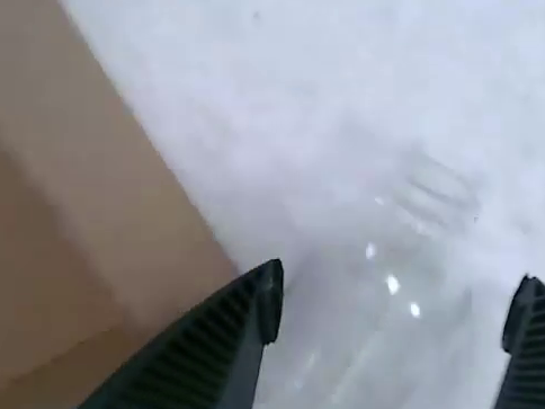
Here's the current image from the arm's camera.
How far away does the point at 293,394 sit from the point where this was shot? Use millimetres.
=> 161 mm
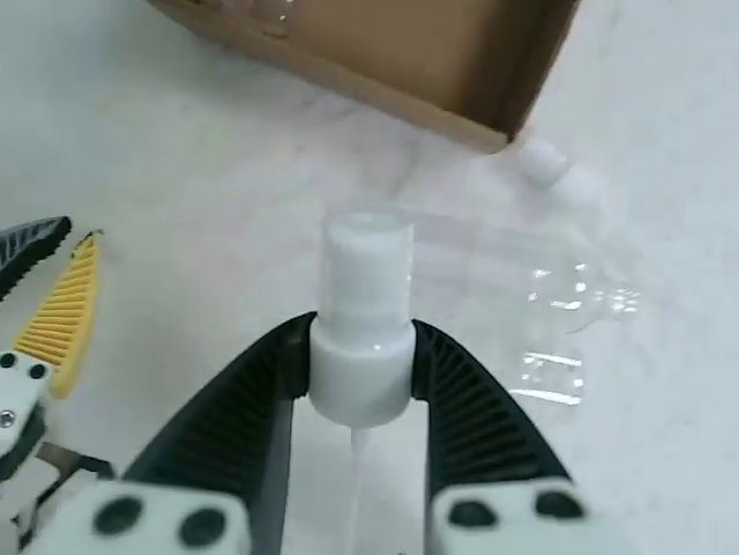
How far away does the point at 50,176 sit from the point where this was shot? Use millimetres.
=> 269 mm
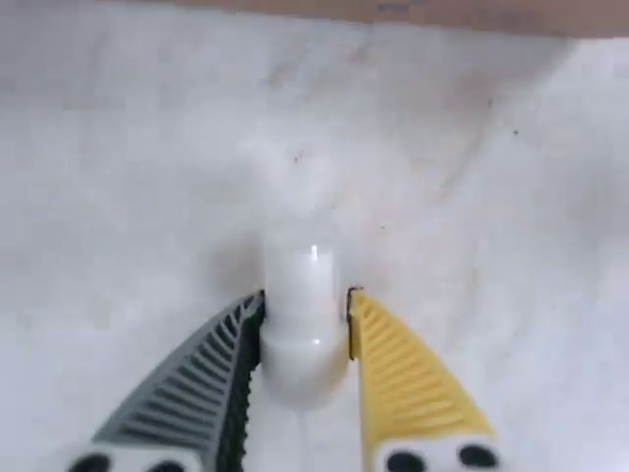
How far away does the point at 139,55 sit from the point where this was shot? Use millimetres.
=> 123 mm
